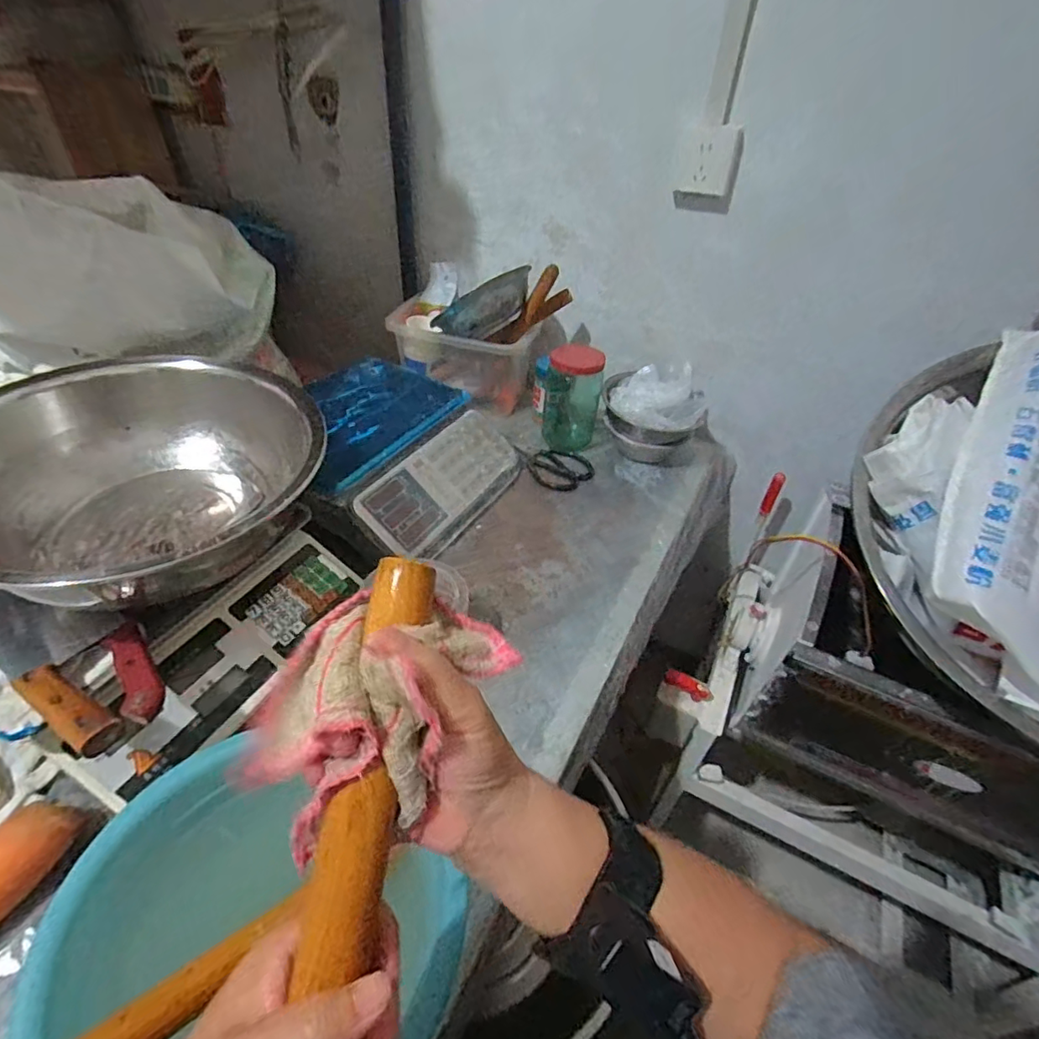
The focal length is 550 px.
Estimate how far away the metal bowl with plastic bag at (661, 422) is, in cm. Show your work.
Edges: (603, 412), (708, 412)
Real size: about 19.3 cm
Apparent size = 708 - 603 = 105 px
Distance from the camera = focal length * real size / apparent size = 550 * 19.3 / 105 = 101.1 cm
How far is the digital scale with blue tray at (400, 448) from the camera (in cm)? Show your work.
Edges: (317, 472), (519, 472)
Real size: about 31.7 cm
Apparent size = 519 - 317 = 202 px
Distance from the camera = focal length * real size / apparent size = 550 * 31.7 / 202 = 86.3 cm
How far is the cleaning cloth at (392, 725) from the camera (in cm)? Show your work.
Edges: (461, 611), (300, 871)
Real size: about 14.7 cm
Apparent size = sqrt((461 - 300)^2 + (871 - 611)^2) = 306 px
Distance from the camera = focal length * real size / apparent size = 550 * 14.7 / 306 = 26.4 cm
